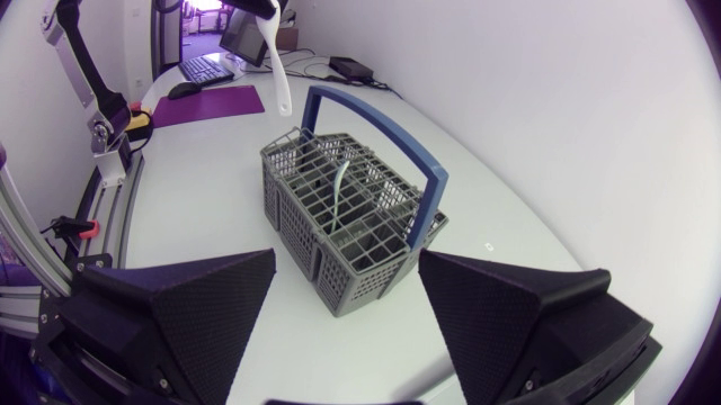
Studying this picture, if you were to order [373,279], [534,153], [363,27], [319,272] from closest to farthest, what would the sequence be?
1. [373,279]
2. [319,272]
3. [534,153]
4. [363,27]

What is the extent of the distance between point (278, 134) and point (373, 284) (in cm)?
45.3

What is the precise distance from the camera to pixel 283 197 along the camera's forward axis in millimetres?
298

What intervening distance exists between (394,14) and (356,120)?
0.595 meters

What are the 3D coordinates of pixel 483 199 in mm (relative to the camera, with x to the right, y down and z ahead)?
(320, 24, 554)

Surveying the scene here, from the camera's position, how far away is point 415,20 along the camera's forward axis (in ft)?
2.669

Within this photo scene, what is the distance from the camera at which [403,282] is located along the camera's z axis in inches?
13.79

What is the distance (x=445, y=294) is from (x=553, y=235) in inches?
25.73

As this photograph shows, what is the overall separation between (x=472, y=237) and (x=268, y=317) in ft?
1.254

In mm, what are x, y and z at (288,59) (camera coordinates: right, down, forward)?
(-320, -684, 1192)

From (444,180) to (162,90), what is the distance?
0.997 meters

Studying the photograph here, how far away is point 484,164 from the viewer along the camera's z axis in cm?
71.0

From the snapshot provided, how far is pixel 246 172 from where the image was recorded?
467 millimetres

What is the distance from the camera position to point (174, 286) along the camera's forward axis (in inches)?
1.65

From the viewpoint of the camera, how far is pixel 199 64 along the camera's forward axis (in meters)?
0.916

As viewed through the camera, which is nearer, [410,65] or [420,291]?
[420,291]

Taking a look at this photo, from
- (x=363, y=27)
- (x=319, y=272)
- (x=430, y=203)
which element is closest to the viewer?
(x=430, y=203)

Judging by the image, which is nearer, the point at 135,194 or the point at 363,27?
the point at 135,194

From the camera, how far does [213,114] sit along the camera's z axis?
0.620 meters

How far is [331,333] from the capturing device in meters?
0.275

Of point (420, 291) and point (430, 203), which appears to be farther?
point (420, 291)

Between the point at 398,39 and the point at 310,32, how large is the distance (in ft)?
3.640

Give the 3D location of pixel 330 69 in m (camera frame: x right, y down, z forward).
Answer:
(-0.094, -0.583, 1.142)
